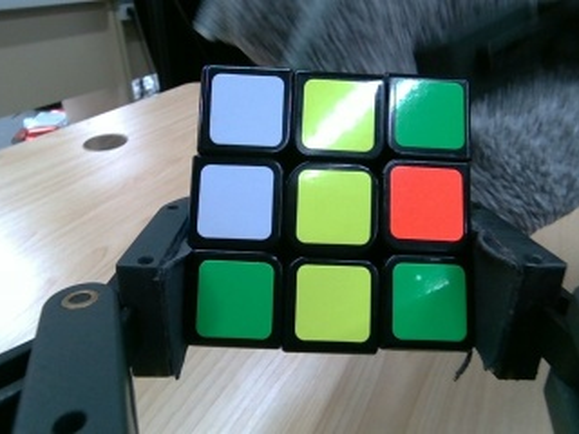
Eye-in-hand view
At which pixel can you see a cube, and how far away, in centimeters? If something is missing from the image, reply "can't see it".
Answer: (333, 207), 8.5 cm
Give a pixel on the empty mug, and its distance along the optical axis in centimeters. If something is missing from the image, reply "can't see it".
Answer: can't see it
